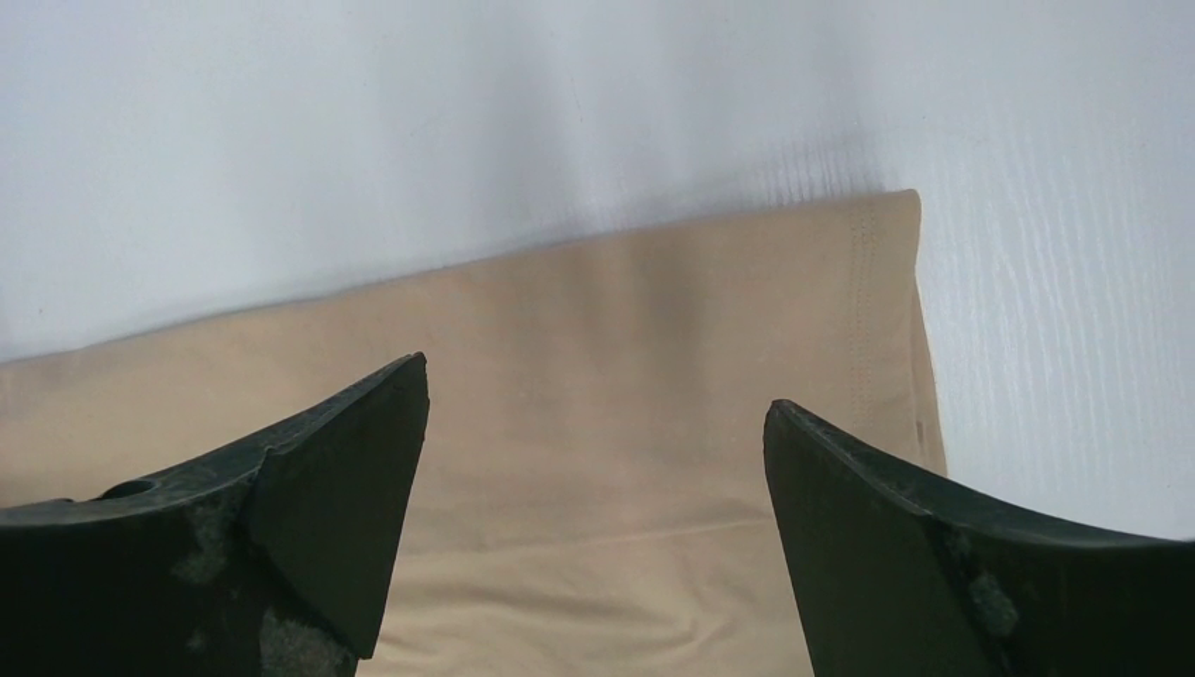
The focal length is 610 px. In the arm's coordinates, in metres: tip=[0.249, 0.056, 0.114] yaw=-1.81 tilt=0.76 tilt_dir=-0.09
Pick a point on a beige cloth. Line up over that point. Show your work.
Beige cloth: pixel (616, 346)
Spot straight below the gripper: (630, 348)
Error right in the image ≈ -0.005 m
Error up in the image ≈ 0.001 m
Image right, in the arm's axes = (cos(yaw), sin(yaw)) = (cos(-1.81), sin(-1.81)) = (-0.237, -0.972)
Image up, in the arm's axes = (-sin(yaw), cos(yaw)) = (0.972, -0.237)
Move = error right · image right + error up · image up = -0.005 · (-0.237, -0.972) + 0.001 · (0.972, -0.237) = (0.002, 0.005) m
New position = tip + move = (0.249, 0.056) + (0.002, 0.005) = (0.251, 0.061) m
Distance to move = √(0.002² + 0.005²) = 0.005 m
Lined up already (within 0.02 m)? 0.005 < 0.02, so yes
